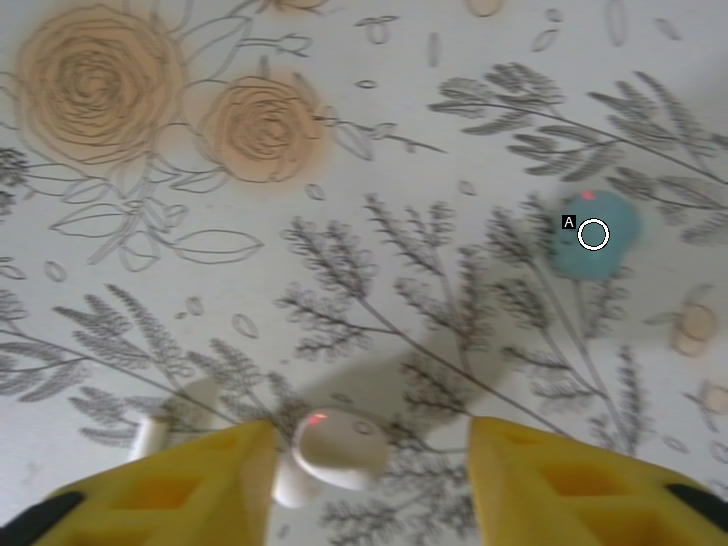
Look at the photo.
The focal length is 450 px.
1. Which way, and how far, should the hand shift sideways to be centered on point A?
4.9 cm right
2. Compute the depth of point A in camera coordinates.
Around 9.8 cm
